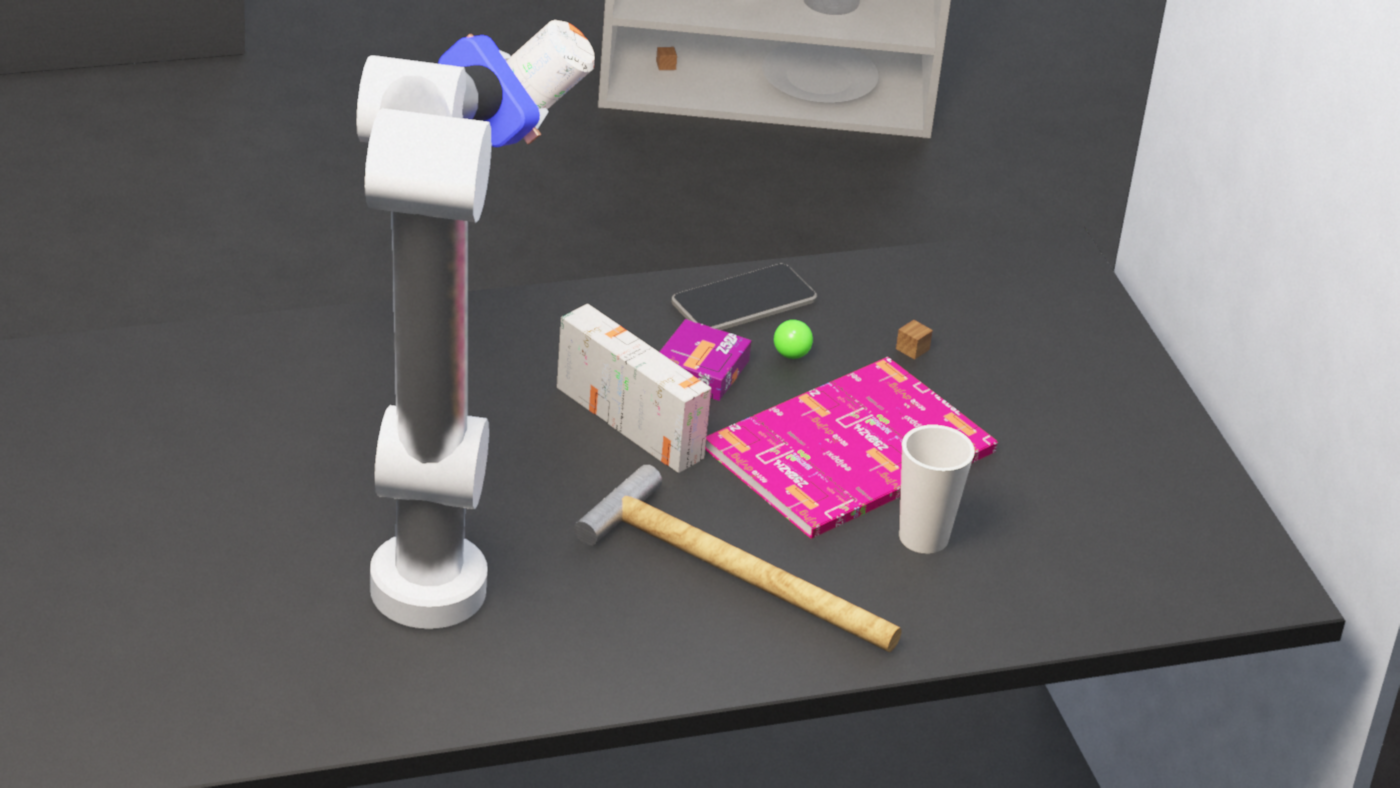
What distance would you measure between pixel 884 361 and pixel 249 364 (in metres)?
0.650

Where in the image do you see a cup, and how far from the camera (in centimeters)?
(932, 485), 289.3 centimeters

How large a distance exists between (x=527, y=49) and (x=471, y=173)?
0.628m

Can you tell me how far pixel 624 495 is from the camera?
9.672ft

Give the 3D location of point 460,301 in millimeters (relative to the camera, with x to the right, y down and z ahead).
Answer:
(-202, -78, 2586)

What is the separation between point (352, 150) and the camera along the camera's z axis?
4680mm

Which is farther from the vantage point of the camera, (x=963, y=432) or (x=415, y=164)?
(x=963, y=432)

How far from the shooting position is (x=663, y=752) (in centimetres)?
369.7

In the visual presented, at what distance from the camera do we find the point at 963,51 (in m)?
5.053

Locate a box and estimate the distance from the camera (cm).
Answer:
[708, 355], 313.3 cm

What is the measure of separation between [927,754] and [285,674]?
1.187 m

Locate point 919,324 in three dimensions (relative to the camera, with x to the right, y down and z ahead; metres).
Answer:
(0.229, -0.073, 3.209)

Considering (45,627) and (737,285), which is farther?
(737,285)

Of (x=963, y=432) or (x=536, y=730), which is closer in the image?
(x=536, y=730)

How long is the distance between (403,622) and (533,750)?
0.608ft

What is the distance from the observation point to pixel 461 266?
2557 millimetres

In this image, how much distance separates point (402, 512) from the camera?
2770 mm

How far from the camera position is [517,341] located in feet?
10.411

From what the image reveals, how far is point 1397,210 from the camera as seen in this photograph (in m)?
2.850
